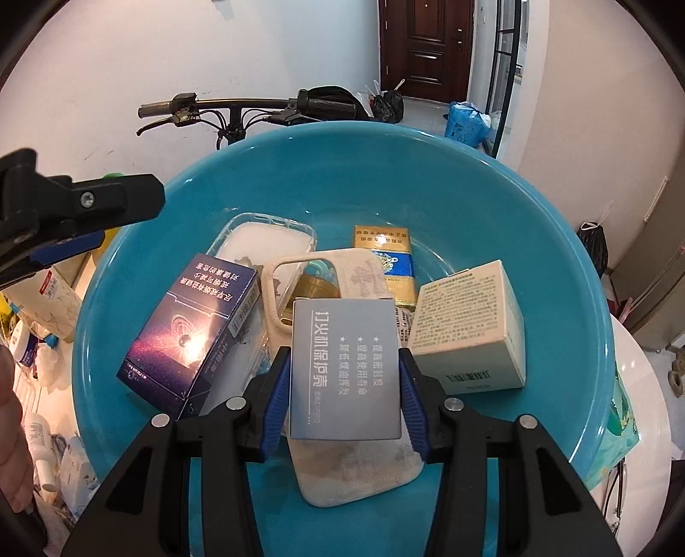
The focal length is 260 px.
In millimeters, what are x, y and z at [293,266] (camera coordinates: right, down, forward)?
(-28, -12, 155)

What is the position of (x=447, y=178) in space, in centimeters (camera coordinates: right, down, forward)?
(9.2, -9.3, 20.2)

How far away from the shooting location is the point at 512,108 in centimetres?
125.2

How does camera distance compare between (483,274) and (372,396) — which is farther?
(483,274)

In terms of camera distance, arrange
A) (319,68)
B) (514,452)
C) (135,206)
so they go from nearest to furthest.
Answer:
(514,452)
(135,206)
(319,68)

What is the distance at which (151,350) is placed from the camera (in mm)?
116

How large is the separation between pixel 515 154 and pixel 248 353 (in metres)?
1.40

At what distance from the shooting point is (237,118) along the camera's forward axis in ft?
1.45

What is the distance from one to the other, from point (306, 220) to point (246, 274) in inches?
5.09

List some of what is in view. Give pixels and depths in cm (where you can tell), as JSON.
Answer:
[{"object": "clear phone case", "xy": [265, 240]}, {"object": "pale square box", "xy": [471, 330], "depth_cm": 10.9}, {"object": "flat grey box", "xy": [344, 368], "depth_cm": 10.5}, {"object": "big blue bowl", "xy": [535, 205], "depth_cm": 14.2}, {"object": "cream phone case", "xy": [342, 282], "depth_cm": 14.7}, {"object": "dark blue box", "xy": [192, 334], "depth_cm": 12.4}]

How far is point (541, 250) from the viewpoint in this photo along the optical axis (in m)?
0.13

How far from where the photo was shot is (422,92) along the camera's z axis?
269.9cm

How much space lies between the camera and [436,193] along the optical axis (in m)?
0.21

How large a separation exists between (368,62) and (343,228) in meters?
3.07

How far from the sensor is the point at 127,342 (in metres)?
0.13

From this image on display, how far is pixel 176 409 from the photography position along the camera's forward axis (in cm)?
10.2

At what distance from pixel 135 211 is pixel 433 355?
5.82 inches

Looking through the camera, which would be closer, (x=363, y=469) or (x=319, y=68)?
(x=363, y=469)
